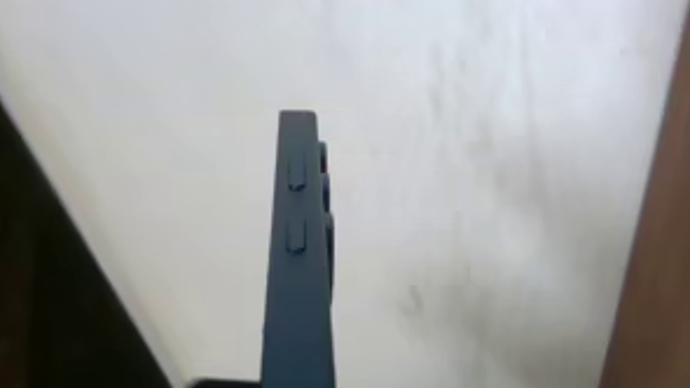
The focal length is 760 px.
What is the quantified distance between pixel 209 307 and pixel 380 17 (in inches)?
9.84

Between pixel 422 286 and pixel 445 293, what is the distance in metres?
0.025

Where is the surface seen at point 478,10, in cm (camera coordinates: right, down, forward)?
(7.1, -9.7, 41.8)

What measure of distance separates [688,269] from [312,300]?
1.547 ft

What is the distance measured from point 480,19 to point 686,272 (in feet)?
0.777

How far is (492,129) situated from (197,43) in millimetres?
192

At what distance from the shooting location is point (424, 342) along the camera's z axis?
63.3cm

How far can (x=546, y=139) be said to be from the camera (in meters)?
0.497

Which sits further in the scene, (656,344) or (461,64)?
(656,344)

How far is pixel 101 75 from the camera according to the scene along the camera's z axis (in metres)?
0.397

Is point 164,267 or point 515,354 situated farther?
point 515,354

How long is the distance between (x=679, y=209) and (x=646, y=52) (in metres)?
0.112

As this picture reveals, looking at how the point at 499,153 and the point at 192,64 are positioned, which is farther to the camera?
the point at 499,153

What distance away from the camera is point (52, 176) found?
434 millimetres

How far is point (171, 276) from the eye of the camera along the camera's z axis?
51.4 cm

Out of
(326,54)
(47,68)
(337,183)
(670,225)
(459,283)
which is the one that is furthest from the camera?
(459,283)

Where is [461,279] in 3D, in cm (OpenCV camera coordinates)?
(8.9, 6.6, 58.3)

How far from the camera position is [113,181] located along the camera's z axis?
447 mm

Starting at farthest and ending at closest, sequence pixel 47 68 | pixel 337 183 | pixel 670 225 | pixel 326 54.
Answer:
1. pixel 670 225
2. pixel 337 183
3. pixel 326 54
4. pixel 47 68

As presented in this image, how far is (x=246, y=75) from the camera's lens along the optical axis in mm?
416

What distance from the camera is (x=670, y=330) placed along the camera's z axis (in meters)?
0.564

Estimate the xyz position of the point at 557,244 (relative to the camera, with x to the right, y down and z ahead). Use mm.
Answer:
(160, 39, 576)

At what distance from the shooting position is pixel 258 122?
439mm
